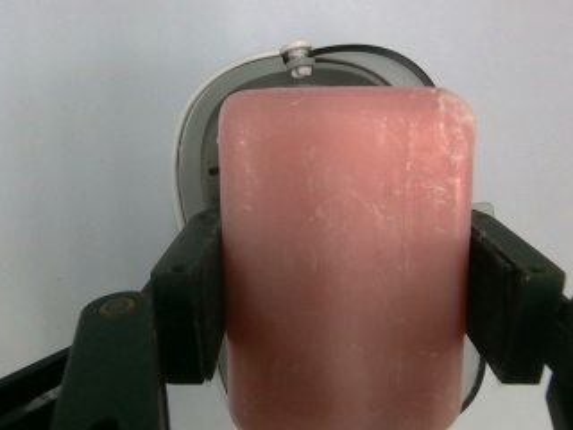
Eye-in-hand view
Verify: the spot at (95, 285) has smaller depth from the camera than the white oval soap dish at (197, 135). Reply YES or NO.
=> NO
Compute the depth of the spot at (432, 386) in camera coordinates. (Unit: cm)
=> About 8.0 cm
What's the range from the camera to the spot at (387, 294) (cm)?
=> About 7.7 cm
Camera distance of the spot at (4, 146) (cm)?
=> About 15.9 cm
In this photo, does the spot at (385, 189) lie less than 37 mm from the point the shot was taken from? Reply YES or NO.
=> NO
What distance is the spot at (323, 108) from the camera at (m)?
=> About 0.074 m
